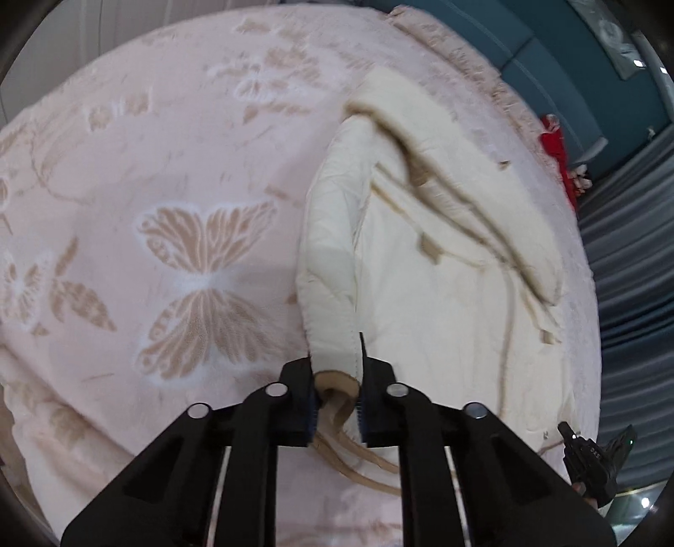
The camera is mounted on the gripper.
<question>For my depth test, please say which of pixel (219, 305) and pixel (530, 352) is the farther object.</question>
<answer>I'd go with pixel (530, 352).</answer>
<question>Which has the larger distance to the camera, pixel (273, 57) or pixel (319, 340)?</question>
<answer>Pixel (273, 57) is deeper.</answer>
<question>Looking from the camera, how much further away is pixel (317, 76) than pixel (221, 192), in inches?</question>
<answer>Looks like 4.6 inches.</answer>
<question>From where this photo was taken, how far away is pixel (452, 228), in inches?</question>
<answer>Around 9.7 inches.</answer>
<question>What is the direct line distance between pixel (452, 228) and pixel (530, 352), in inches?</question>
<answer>Roughly 7.8 inches.</answer>
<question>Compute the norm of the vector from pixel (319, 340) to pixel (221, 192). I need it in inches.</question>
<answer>I get 5.1 inches.</answer>
